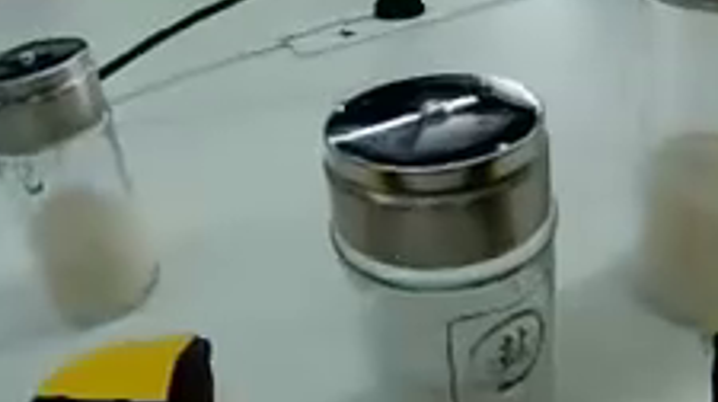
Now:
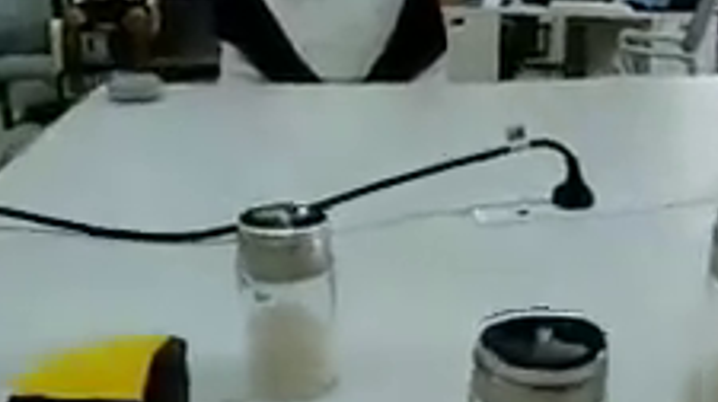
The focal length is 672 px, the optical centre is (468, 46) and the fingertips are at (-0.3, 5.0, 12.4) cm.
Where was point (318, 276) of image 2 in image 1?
[89, 131]
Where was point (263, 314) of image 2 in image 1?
[42, 210]
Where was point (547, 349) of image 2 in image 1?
[444, 131]
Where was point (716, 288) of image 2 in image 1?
[649, 12]
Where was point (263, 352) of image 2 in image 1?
[56, 263]
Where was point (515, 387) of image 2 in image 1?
[409, 203]
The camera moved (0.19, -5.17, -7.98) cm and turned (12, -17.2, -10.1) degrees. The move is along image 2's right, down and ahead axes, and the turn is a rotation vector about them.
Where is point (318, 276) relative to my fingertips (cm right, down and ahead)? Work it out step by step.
Same point in image 1: (89, 131)
Lens distortion: too large to triangulate
Estimated depth ≈ 27.9 cm
Right of the camera ≈ -6.6 cm
Down from the camera ≈ 10.1 cm
Offset = (right, down, depth) - fingertips = (-6.6, 10.1, 27.9) - (-0.3, 5.0, 12.4) = (-6.3, 5.1, 15.5) cm
Between the fingers? no
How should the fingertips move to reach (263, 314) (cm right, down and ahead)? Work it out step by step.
Same point in image 1: (42, 210)
Lens distortion: too large to triangulate
Estimated depth ≈ 27.4 cm
Right of the camera ≈ -9.2 cm
Down from the camera ≈ 12.0 cm
Offset = (right, down, depth) - fingertips = (-9.2, 12.0, 27.4) - (-0.3, 5.0, 12.4) = (-8.9, 7.0, 15.0) cm
Between the fingers? no
